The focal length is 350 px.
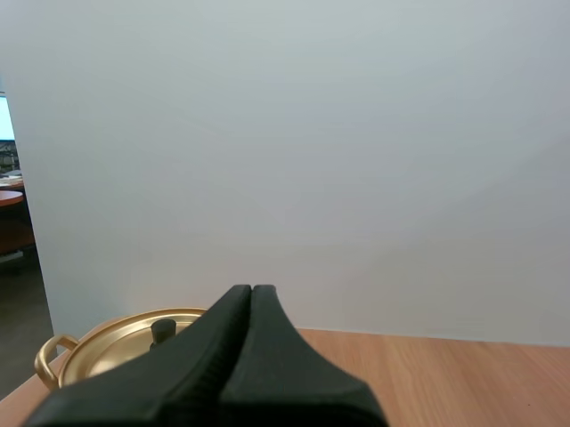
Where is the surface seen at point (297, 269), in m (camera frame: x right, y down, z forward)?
(0.008, 0.080, 0.491)

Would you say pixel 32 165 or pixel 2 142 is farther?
pixel 2 142

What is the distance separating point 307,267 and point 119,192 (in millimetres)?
291

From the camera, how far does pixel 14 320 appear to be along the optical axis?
1940 mm

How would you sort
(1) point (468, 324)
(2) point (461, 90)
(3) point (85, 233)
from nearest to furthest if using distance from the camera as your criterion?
(2) point (461, 90), (1) point (468, 324), (3) point (85, 233)

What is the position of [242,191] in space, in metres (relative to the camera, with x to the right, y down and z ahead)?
(-0.066, -0.029, 0.475)

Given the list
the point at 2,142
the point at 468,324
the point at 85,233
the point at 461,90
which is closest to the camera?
the point at 461,90

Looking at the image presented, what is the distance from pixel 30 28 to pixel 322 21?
15.17 inches

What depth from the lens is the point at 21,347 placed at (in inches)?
66.48

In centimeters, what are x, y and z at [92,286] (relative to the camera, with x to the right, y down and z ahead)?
(-31.3, 11.7, 54.0)

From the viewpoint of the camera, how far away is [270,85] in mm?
442

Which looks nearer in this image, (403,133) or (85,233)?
(403,133)

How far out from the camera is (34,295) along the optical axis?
2260 mm

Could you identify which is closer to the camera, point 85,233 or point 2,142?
point 85,233

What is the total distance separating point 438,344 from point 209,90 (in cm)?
45.6

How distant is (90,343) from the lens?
0.324 metres

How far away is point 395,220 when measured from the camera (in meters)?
0.458

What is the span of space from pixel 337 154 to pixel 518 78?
23.1cm

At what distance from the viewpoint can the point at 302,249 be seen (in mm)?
483

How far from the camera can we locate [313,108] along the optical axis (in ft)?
1.449

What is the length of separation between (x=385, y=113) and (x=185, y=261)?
345 mm

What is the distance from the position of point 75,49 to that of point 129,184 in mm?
190

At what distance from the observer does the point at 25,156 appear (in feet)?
1.640
